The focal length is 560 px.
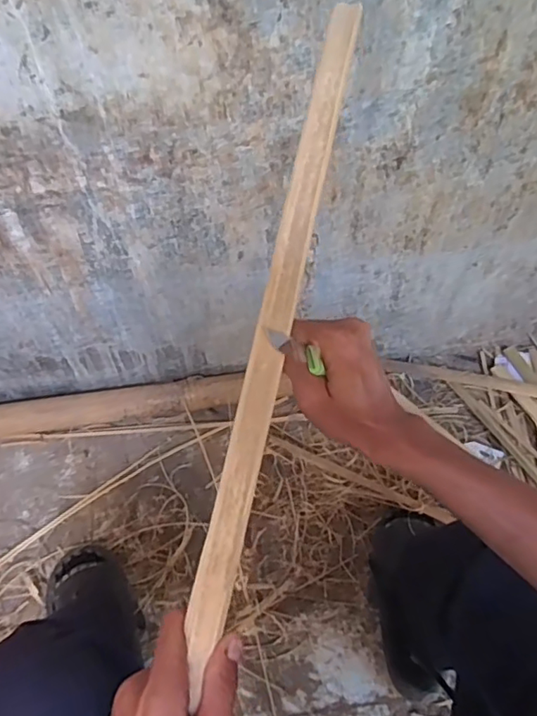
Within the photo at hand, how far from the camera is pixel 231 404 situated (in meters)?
1.144

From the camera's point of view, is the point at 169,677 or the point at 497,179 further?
the point at 497,179

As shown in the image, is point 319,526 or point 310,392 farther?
point 319,526

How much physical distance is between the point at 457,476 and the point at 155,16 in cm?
53.2

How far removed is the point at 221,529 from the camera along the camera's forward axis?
35.8 centimetres

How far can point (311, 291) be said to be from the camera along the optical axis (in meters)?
0.989

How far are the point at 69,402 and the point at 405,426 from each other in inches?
35.70

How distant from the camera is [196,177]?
74.2 centimetres

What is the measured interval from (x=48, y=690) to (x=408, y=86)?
0.707 m

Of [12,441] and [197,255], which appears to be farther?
[12,441]

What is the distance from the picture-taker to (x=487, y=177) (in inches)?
31.70

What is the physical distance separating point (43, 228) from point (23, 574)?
60.4cm

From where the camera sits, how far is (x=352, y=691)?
0.901 metres

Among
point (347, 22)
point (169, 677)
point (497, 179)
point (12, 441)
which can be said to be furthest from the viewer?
point (12, 441)

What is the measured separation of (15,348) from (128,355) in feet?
0.662

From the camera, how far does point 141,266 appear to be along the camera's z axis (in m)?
0.876

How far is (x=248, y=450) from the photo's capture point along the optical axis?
0.362 m

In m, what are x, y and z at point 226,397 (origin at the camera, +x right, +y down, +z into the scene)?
(-0.085, 0.080, 1.143)

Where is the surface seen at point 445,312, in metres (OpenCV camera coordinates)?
(0.348, -0.091, 1.093)

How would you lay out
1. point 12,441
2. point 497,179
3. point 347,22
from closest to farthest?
point 347,22
point 497,179
point 12,441

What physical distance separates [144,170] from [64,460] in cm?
64.3

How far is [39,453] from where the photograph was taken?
1.123m

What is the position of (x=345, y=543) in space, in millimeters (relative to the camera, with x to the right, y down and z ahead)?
(137, 332, 1002)
